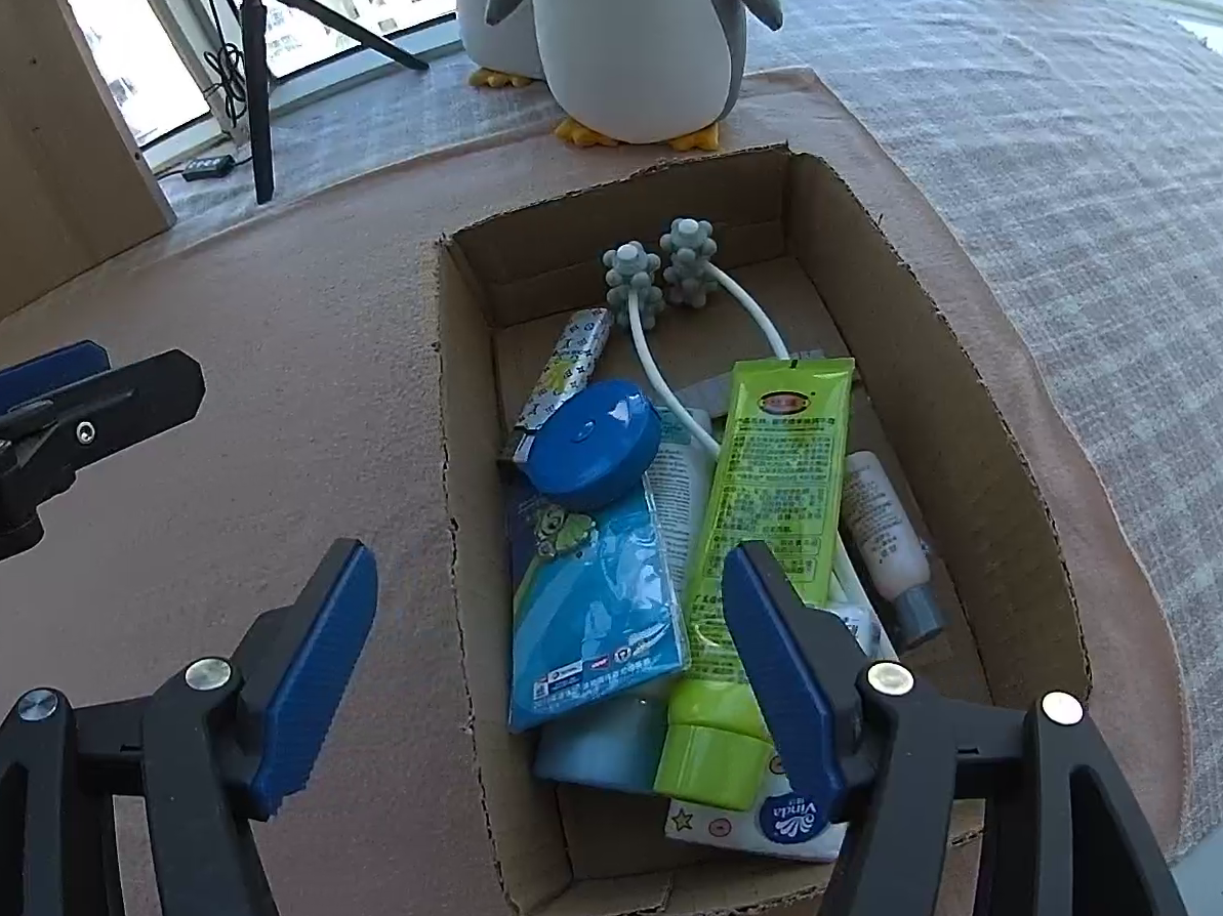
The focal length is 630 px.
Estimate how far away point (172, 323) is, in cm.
39.5
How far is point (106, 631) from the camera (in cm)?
26.3
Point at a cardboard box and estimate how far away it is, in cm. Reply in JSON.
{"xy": [585, 860], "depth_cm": 16.9}
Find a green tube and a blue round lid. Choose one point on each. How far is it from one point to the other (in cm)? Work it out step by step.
Green tube: pixel (779, 471), depth: about 18.8 cm
Blue round lid: pixel (592, 453), depth: about 20.7 cm
Offset in the image plane: about 5.8 cm
Depth offset = 20.7 - 18.8 = 1.9 cm
Straight-line distance = sqrt(offset in the image plane^2 + depth offset^2) = sqrt(5.8^2 + 1.9^2) = 6.1 cm
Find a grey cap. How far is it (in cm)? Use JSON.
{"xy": [915, 615], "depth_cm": 17.8}
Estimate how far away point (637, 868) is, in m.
0.163
